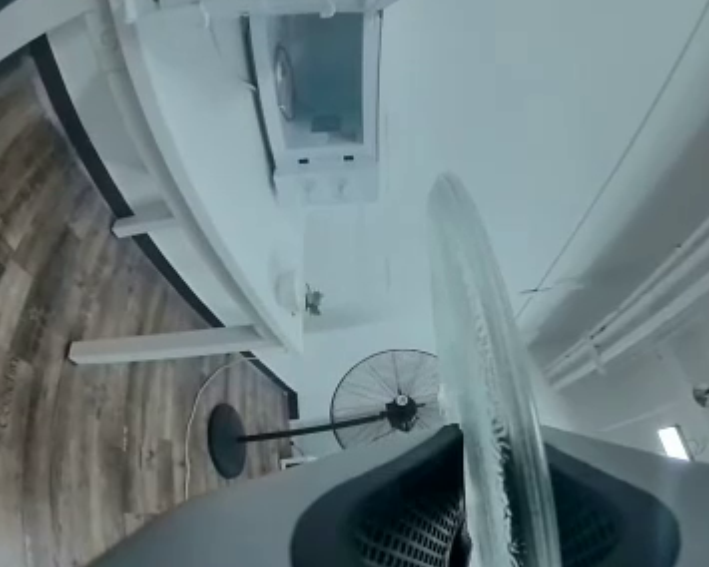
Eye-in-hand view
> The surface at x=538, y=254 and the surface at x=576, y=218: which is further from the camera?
The surface at x=538, y=254.
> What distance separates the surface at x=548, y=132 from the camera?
0.901 metres.
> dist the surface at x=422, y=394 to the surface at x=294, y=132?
1.434 metres.
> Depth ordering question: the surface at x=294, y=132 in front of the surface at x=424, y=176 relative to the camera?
Yes.
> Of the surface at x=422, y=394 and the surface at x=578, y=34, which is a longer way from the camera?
The surface at x=422, y=394.
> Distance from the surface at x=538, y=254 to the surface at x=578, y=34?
1.208 metres.
